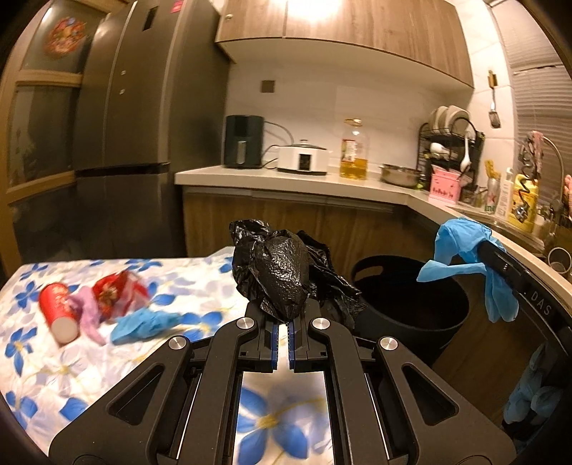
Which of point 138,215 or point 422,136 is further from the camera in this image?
point 422,136

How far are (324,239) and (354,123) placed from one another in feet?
2.18

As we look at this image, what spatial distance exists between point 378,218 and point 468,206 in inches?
20.01

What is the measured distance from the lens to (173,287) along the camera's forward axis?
361mm

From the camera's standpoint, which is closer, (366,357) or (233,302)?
(366,357)

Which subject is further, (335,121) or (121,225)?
(335,121)

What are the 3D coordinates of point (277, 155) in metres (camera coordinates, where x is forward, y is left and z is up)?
(1.241, 0.038, 0.427)

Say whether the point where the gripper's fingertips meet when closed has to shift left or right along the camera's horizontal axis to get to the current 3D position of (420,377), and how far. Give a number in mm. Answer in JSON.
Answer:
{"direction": "right", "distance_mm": 46}

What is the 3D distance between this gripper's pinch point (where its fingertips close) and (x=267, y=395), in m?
0.16

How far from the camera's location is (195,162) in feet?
3.29

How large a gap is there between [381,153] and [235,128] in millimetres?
918

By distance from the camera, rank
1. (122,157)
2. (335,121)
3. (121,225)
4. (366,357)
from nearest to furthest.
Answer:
(366,357)
(122,157)
(121,225)
(335,121)

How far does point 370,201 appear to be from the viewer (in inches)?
32.32

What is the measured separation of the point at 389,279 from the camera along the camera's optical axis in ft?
1.35

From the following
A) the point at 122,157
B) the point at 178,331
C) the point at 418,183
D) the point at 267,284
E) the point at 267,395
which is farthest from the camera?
the point at 418,183

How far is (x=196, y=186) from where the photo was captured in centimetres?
86.2

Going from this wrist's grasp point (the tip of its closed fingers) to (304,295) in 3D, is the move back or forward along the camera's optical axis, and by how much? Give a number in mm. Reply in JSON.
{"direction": "back", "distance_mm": 43}

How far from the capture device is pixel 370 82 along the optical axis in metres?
1.10

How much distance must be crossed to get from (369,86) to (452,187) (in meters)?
0.86

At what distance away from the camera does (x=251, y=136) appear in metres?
1.09

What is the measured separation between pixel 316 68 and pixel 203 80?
28.39 inches

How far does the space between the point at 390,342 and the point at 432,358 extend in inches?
11.01

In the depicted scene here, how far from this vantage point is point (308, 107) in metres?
1.21

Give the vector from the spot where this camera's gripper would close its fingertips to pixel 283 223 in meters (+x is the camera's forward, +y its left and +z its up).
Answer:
(0.748, 0.001, 0.054)

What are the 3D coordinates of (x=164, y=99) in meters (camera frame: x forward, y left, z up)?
(0.634, 0.455, 0.489)

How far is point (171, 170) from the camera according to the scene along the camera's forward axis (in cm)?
80.2

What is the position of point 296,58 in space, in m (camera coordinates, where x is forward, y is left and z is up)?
(1.038, -0.079, 1.037)
